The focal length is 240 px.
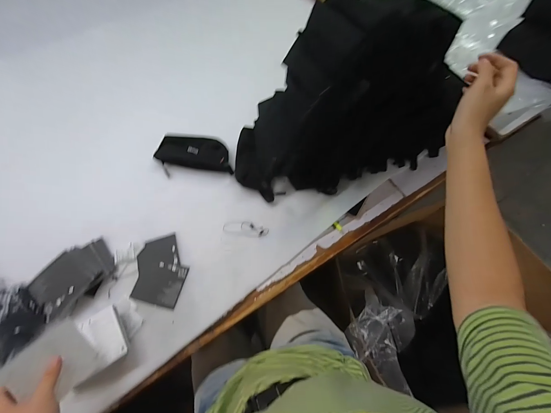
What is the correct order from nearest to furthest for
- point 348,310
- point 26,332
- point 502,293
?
point 502,293 < point 26,332 < point 348,310

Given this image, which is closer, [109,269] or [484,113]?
[484,113]

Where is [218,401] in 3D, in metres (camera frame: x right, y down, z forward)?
(-0.110, 0.373, 0.459)

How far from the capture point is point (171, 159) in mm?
629

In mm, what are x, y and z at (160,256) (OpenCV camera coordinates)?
(-254, 109, 529)

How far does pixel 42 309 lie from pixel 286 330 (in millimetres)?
492

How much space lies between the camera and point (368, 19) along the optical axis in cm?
38.6

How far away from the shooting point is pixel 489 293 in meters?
0.289

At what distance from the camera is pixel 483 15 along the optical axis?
84.7cm

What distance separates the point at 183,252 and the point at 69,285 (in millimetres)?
220

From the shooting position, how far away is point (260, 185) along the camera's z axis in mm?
589

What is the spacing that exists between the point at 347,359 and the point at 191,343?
1.041ft

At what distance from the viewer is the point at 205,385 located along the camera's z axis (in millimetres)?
495

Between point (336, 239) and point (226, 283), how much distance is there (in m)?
0.270

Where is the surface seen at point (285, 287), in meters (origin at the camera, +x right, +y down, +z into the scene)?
(0.021, 0.176, 0.519)

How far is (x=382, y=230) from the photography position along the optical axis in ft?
3.162

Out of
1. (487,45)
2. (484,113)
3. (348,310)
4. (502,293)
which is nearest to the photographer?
(502,293)

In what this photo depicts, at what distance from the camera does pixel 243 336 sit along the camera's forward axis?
1.931 feet

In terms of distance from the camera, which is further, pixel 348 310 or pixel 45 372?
pixel 348 310

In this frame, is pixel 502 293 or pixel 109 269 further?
pixel 109 269

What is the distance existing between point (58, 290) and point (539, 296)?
1240mm

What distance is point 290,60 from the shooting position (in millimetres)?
476

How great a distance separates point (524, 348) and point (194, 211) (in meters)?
0.565
